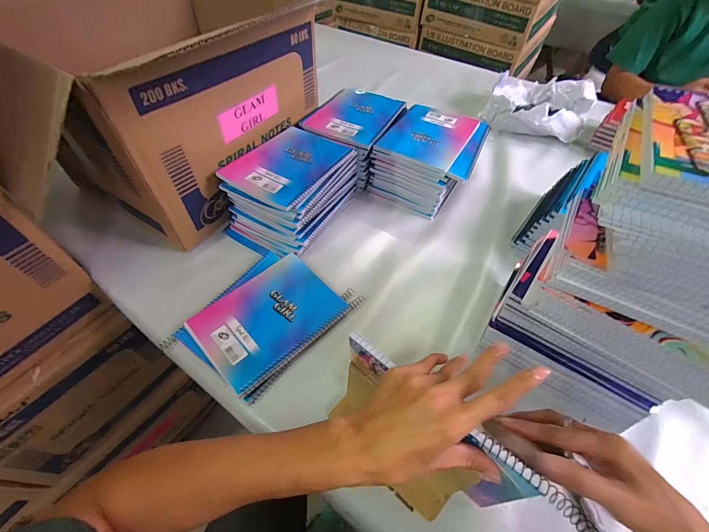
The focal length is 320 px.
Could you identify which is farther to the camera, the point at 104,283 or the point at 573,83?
the point at 573,83

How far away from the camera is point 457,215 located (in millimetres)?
656

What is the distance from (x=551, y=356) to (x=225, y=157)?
0.59 metres

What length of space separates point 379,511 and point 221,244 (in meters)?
0.47

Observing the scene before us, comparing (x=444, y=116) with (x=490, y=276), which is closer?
(x=490, y=276)

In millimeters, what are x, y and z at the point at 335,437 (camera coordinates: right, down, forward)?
(-15, 134, 250)

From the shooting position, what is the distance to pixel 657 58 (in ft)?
3.22

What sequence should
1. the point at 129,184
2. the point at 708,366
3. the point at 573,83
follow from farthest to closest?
the point at 573,83
the point at 129,184
the point at 708,366

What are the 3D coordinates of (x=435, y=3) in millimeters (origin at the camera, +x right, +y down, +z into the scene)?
(316, -1023, 1236)

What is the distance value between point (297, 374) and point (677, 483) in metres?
0.51

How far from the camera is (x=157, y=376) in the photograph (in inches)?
30.68

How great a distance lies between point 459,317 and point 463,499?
0.24m

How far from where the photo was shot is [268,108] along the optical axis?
0.59 meters

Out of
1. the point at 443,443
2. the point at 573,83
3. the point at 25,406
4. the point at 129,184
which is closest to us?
the point at 443,443

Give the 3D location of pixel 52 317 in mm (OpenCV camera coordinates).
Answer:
(-513, 87, 539)

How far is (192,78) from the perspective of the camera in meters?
0.44

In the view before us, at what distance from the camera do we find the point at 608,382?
392 millimetres

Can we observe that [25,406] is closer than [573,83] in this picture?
Yes

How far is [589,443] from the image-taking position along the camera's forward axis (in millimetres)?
272

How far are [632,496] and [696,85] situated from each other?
1103 millimetres

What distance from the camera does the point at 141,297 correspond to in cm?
50.2

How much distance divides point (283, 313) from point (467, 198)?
464mm

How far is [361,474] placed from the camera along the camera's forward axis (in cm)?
23.4
